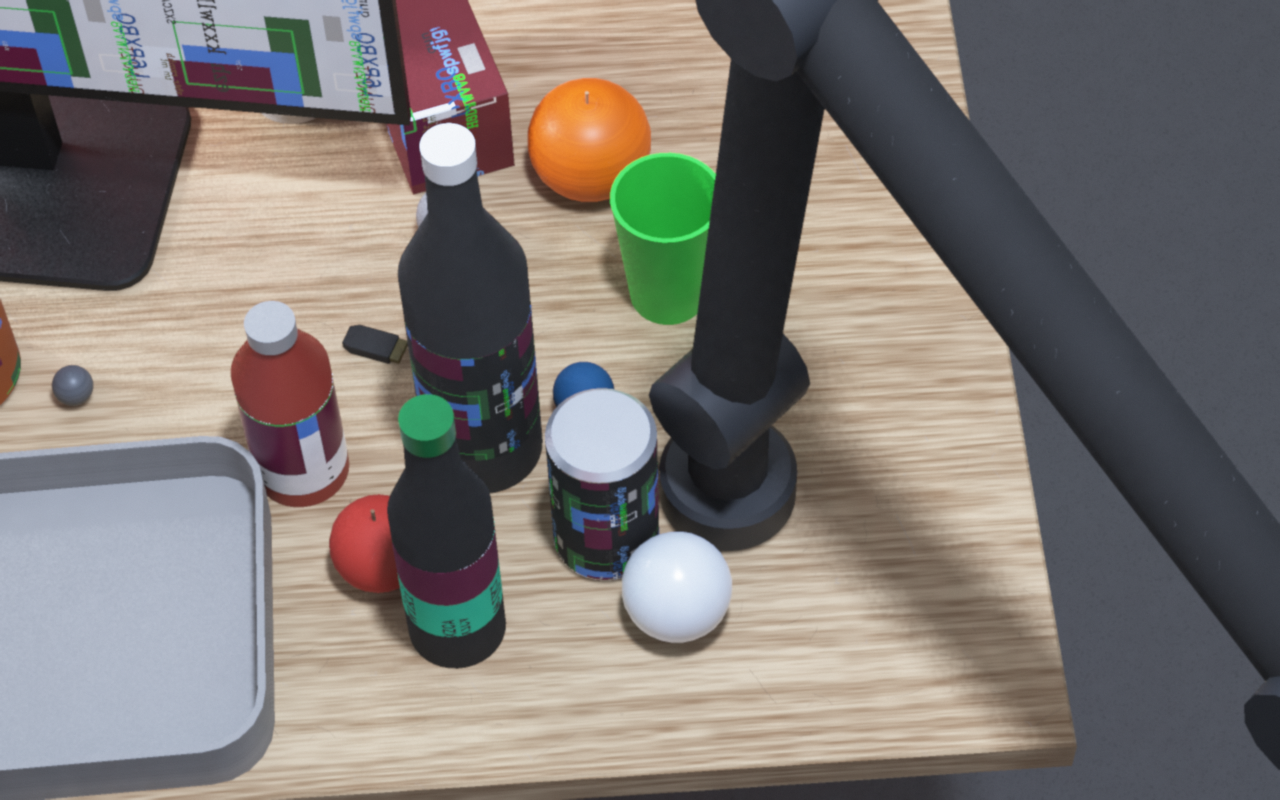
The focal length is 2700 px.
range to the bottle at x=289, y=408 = 161 centimetres
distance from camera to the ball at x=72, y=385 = 173 centimetres
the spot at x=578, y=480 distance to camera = 157 centimetres
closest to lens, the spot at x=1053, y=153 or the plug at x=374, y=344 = the plug at x=374, y=344
